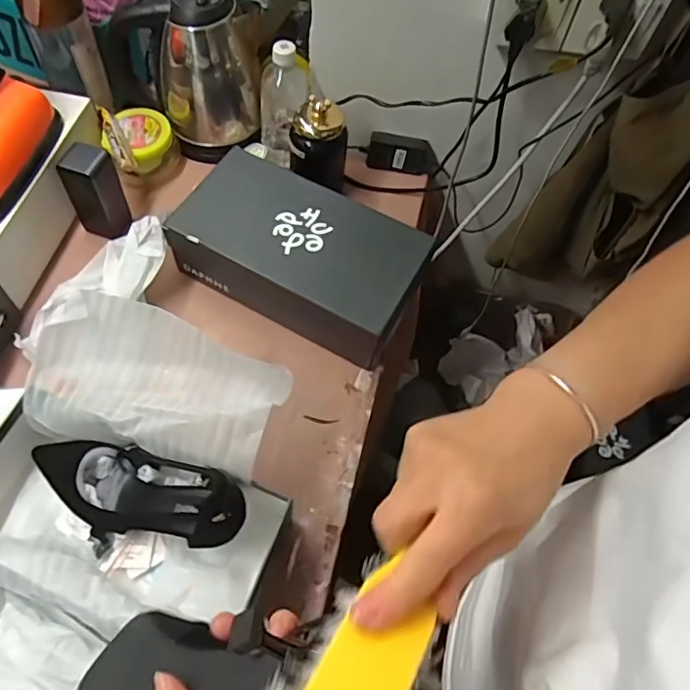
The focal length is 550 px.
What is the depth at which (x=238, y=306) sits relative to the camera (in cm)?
71.3

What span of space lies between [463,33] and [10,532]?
0.755 m

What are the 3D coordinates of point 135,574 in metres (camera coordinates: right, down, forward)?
(-0.210, 0.228, 0.550)

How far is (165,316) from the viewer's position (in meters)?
0.539

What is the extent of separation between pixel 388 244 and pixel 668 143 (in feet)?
1.146

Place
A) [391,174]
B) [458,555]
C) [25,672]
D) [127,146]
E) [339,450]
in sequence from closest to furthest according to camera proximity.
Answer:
[458,555] < [25,672] < [339,450] < [127,146] < [391,174]

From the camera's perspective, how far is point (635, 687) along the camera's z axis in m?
0.252

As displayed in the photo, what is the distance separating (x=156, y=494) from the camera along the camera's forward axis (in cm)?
55.7

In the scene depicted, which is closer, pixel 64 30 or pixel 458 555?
pixel 458 555

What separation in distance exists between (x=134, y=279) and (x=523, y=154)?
1.699 feet

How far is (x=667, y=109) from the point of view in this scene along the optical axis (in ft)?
2.115

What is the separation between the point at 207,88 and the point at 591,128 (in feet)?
1.722

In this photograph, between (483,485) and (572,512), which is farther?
(572,512)

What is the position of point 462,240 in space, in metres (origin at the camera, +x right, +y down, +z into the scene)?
(0.188, -0.173, 0.915)

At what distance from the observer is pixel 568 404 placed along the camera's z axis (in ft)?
1.062

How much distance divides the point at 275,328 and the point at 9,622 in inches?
16.01

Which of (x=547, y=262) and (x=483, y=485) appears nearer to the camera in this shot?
(x=483, y=485)

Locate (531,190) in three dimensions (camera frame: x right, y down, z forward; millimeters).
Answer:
(271, -228, 827)

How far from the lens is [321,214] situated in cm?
66.8

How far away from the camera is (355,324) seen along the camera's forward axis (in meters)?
0.616

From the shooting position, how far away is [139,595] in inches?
21.47

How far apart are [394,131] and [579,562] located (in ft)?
2.081

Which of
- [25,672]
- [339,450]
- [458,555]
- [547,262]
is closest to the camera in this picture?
[458,555]
